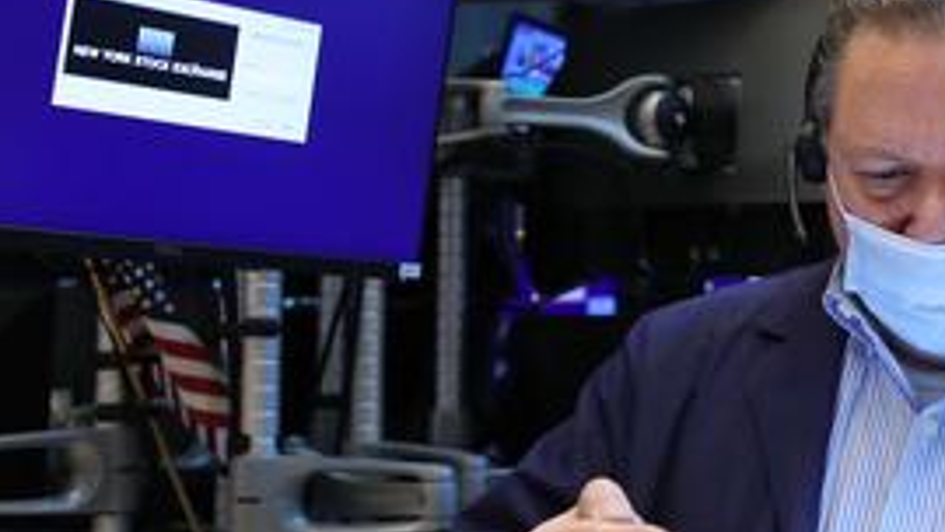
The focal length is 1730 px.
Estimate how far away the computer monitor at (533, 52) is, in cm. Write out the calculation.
Endpoints: (530, 16), (530, 99)
Physical span ≈ 15.4 cm
Span in pixels = 99 − 16 = 83 px
Depth = focal length × physical span ÷ span in pixels = 1730 × 15.4 ÷ 83 = 321.0 cm
